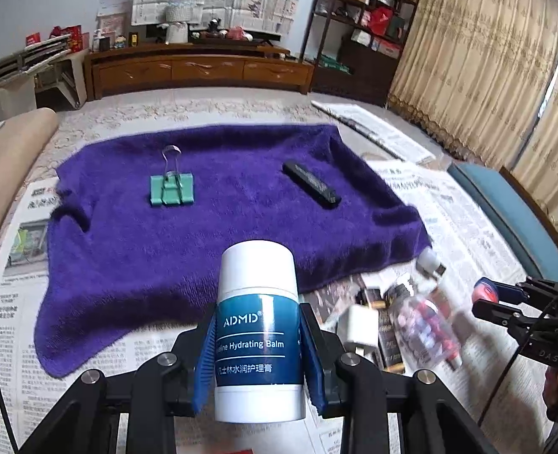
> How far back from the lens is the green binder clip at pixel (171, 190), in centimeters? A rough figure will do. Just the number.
23
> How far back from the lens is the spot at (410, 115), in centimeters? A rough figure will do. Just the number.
235
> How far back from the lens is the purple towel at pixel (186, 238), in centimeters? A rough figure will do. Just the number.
21
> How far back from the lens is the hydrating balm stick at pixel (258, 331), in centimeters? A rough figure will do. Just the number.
9
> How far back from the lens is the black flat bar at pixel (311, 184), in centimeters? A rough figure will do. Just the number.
29
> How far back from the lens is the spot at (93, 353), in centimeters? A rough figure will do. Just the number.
12
